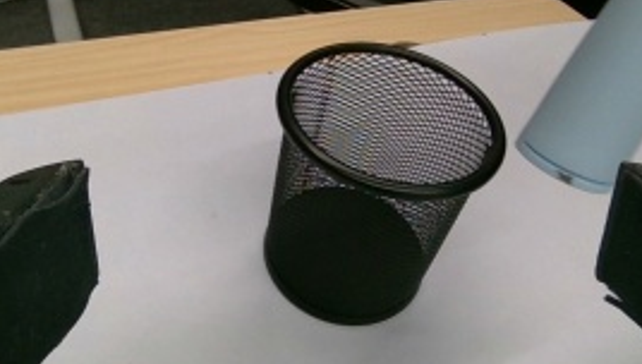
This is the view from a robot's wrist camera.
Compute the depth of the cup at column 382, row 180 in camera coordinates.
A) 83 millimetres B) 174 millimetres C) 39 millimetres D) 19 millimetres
B) 174 millimetres
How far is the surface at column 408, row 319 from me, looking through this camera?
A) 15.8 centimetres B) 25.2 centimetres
B) 25.2 centimetres
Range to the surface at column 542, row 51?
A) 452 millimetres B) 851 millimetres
A) 452 millimetres
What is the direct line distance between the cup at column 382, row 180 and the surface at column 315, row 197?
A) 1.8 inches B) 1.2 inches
B) 1.2 inches
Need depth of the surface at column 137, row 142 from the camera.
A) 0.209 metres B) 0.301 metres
B) 0.301 metres
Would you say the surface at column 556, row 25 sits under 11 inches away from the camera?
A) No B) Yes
A) No
